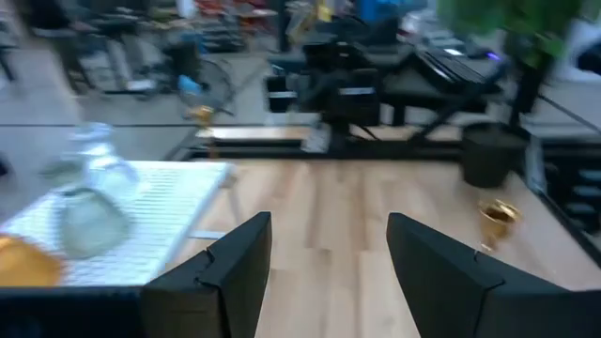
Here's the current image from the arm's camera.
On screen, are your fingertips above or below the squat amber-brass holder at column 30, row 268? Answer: Above
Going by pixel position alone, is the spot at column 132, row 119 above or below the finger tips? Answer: Above
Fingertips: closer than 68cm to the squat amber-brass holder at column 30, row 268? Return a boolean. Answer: True
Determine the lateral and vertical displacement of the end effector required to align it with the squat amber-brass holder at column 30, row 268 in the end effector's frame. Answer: 25.3cm left; 11.6cm down
